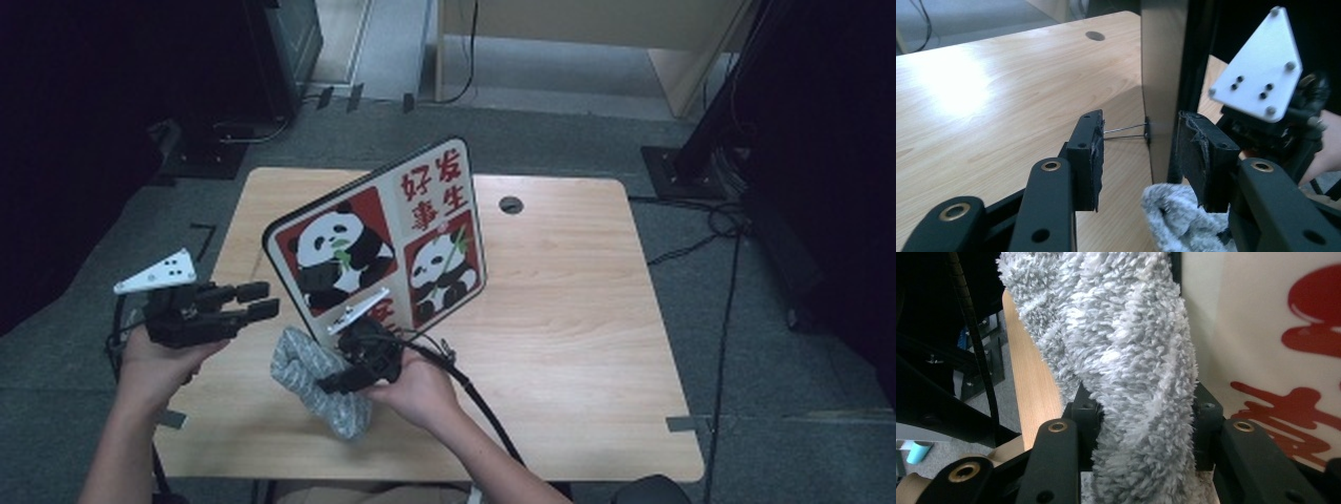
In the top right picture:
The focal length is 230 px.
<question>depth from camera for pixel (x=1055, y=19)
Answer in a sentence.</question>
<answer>Pixel (x=1055, y=19) has a depth from the camera of 204 centimetres.</answer>
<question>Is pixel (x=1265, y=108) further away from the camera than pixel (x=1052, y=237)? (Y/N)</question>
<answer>Y</answer>
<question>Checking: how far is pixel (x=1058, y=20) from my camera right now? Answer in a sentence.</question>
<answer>From where the picture was taken, pixel (x=1058, y=20) is about 204 centimetres away.</answer>
